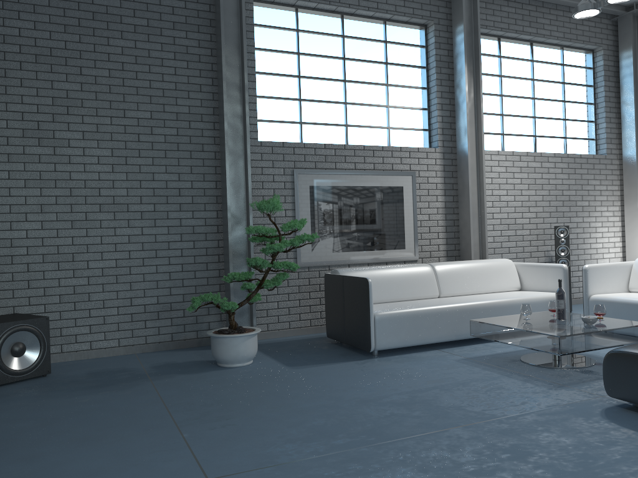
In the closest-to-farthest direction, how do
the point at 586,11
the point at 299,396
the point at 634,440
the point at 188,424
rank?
the point at 634,440 < the point at 188,424 < the point at 299,396 < the point at 586,11

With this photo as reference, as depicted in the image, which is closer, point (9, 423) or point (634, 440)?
point (634, 440)

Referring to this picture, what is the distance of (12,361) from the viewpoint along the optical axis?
4.08 m

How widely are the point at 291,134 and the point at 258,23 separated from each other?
3.92ft

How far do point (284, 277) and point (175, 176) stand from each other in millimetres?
1607

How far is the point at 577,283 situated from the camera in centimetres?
733

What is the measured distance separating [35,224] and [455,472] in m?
4.03

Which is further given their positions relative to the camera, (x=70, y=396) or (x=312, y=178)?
(x=312, y=178)

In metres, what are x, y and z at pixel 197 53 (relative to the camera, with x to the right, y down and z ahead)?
(-1.17, -1.79, 5.33)

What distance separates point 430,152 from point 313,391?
3.69 m

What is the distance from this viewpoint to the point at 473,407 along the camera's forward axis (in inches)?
124

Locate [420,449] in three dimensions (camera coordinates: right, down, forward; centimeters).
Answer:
(47, 98, 257)

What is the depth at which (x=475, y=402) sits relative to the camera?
10.7 feet

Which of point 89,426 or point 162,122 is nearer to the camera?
point 89,426

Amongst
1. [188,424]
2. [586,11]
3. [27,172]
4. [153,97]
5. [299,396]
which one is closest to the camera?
[188,424]

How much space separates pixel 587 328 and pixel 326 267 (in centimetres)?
271

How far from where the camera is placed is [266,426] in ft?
9.72

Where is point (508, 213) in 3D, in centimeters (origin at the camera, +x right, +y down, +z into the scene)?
(235, -31, 687)

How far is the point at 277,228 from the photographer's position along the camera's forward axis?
433cm

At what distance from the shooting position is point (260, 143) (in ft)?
18.3

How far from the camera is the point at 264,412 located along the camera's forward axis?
320 cm

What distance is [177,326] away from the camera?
5218 millimetres

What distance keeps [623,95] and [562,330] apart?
514 centimetres
